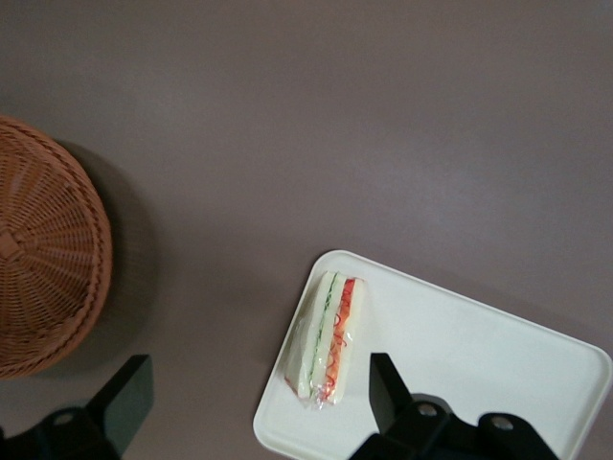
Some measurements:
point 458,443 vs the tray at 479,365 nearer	Point 458,443
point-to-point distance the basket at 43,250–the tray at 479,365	0.54m
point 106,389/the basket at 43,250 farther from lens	The basket at 43,250
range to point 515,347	0.44m
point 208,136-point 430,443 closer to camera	Point 430,443
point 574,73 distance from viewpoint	0.41m
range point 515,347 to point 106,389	0.45m
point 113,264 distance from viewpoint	0.45m
